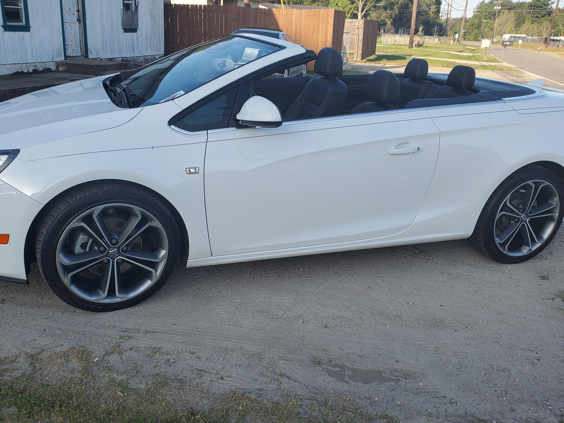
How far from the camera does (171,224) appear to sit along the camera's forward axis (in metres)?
3.09

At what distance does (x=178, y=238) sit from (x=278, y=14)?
65.6 ft

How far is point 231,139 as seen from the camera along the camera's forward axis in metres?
3.10

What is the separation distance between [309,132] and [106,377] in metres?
1.81

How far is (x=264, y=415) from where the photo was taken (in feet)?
7.77

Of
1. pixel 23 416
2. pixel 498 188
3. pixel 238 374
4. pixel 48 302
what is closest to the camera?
pixel 23 416

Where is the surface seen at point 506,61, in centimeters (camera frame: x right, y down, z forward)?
(1494, -992, 3499)

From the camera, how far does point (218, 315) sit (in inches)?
127

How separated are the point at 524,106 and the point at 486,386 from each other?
216 centimetres

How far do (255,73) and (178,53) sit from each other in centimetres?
133

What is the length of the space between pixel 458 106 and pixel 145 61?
50.3 ft

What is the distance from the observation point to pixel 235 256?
333cm

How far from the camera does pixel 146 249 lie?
3.26m

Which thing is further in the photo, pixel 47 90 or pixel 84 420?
pixel 47 90

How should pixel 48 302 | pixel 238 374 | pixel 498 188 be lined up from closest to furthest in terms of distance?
1. pixel 238 374
2. pixel 48 302
3. pixel 498 188

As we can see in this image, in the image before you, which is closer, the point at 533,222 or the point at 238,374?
the point at 238,374

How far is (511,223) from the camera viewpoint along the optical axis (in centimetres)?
408

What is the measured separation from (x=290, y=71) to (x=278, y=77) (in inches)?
9.2

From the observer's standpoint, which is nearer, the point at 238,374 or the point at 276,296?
the point at 238,374

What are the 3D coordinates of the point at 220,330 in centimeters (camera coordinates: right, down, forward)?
(-36, 71, 307)

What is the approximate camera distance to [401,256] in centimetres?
424

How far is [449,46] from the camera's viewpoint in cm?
7427

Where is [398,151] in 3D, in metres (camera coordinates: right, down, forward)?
(0.76, -0.39, 3.44)
